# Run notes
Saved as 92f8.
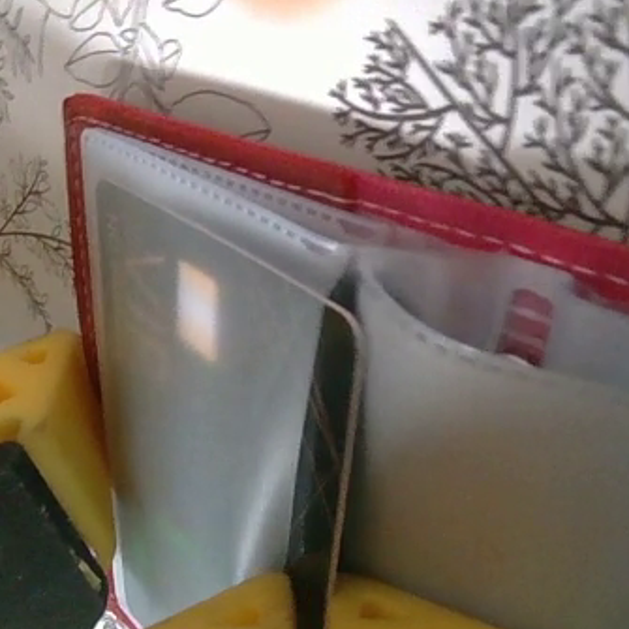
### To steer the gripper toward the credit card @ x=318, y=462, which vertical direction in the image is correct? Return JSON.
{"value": "up"}

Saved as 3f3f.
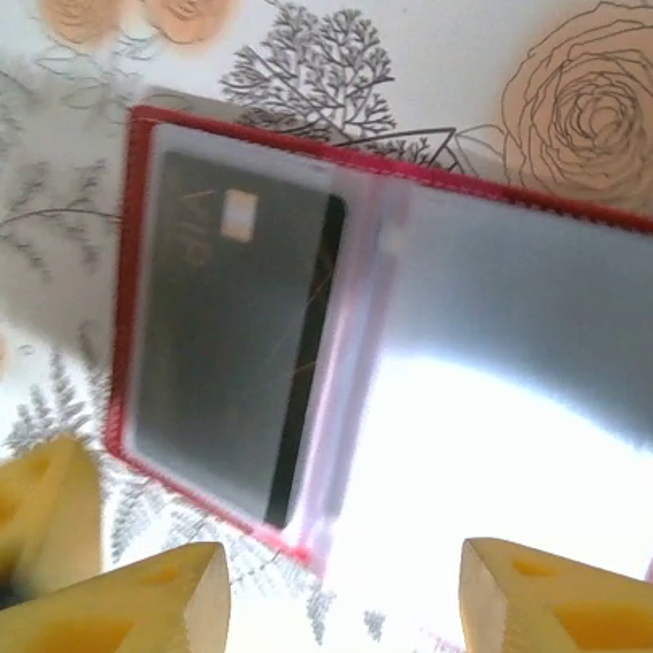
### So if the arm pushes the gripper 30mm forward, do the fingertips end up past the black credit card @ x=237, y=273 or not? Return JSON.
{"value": false}

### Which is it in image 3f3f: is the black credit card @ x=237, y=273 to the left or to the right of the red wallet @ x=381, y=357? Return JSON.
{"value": "left"}

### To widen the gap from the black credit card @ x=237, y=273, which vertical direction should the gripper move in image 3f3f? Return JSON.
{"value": "down"}

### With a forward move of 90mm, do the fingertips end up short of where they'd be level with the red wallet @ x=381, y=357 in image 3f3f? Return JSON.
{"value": false}

